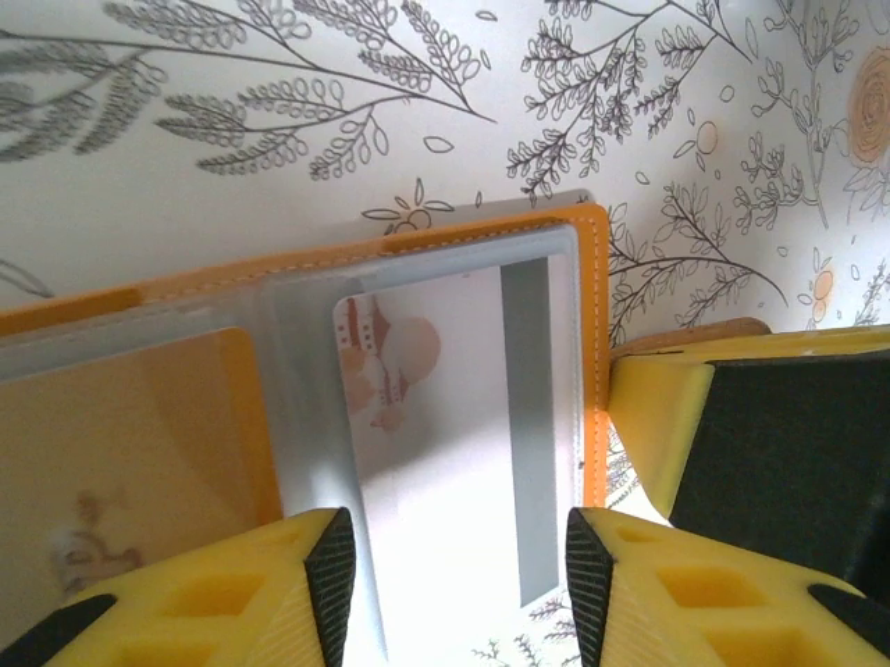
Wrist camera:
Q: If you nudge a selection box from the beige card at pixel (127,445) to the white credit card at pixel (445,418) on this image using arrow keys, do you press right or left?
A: Right.
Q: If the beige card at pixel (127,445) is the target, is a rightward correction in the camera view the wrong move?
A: Yes.
